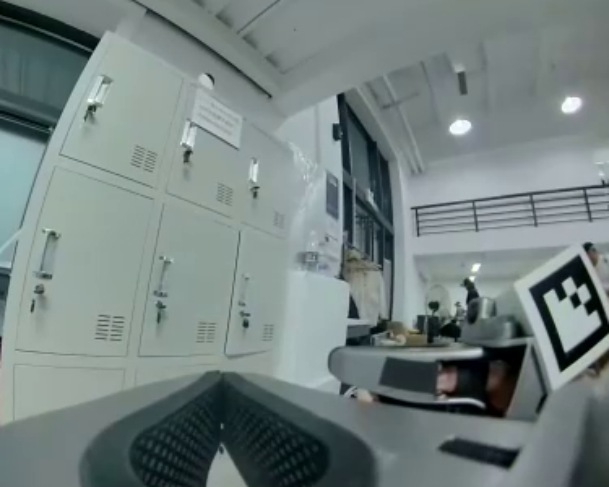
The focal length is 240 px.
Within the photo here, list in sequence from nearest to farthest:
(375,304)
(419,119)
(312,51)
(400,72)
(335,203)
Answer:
(312,51) → (335,203) → (375,304) → (400,72) → (419,119)

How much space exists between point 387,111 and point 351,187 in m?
2.462

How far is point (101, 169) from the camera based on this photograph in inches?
17.21

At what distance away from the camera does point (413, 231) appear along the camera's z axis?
6233mm

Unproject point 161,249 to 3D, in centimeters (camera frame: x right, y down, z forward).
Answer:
(-36.8, 1.4, 56.5)

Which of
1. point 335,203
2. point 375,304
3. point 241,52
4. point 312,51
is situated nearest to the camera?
point 241,52

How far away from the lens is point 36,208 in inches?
12.07

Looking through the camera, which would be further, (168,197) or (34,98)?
(34,98)

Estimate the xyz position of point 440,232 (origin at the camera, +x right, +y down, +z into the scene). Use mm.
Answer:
(3283, -257, 5992)

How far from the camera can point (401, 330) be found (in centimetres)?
415.1

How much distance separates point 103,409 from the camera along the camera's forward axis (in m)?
0.052

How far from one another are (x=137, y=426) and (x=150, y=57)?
0.917 m

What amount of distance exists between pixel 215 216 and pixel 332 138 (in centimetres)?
236.0

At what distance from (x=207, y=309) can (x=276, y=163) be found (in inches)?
26.85

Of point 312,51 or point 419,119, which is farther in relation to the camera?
point 419,119

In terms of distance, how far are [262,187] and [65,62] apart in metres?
1.507

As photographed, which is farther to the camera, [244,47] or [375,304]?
[375,304]

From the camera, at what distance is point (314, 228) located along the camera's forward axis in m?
1.342

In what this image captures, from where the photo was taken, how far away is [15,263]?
262 mm

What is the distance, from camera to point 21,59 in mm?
587

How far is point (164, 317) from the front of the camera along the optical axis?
554 mm

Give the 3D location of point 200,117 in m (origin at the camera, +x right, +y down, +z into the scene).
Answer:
(-0.317, -0.426, 0.711)

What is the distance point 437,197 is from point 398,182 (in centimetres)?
115.3
